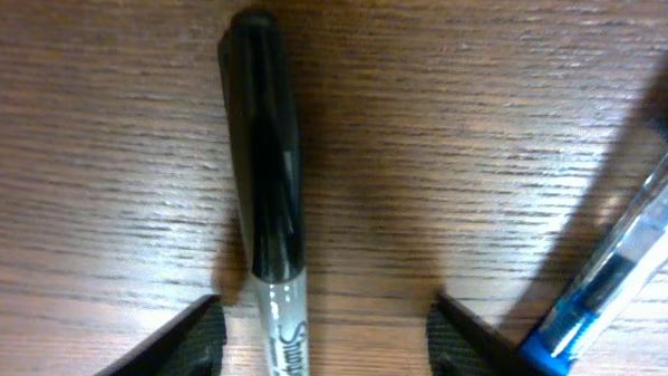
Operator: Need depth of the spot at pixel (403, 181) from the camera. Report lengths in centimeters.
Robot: Around 8 centimeters.
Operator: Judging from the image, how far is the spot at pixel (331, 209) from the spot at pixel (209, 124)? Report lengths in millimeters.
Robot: roughly 31 millimeters
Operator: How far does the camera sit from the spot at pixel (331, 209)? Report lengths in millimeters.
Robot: About 80 millimeters from the camera.
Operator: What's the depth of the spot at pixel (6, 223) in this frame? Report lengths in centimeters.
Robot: 9 centimeters.
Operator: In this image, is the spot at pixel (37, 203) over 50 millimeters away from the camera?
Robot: yep
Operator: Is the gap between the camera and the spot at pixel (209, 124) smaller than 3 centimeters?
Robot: nope
